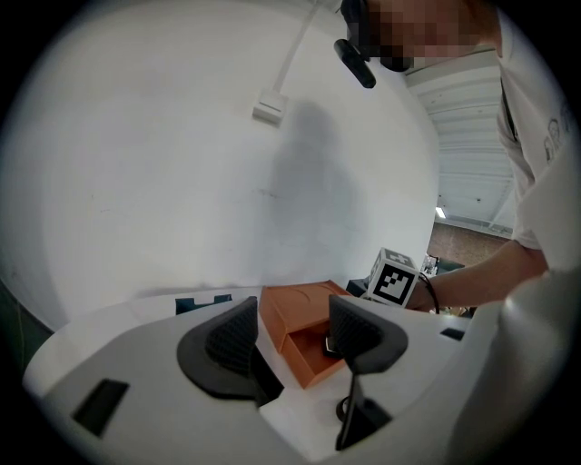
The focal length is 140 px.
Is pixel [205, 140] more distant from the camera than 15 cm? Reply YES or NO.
YES

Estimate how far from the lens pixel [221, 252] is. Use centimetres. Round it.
Around 38 cm

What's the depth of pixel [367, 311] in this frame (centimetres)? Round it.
Around 7 cm

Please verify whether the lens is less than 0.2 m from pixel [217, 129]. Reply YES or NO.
NO

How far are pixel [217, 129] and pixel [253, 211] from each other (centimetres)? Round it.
Around 26 cm

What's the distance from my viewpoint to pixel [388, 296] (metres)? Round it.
Around 0.17 m

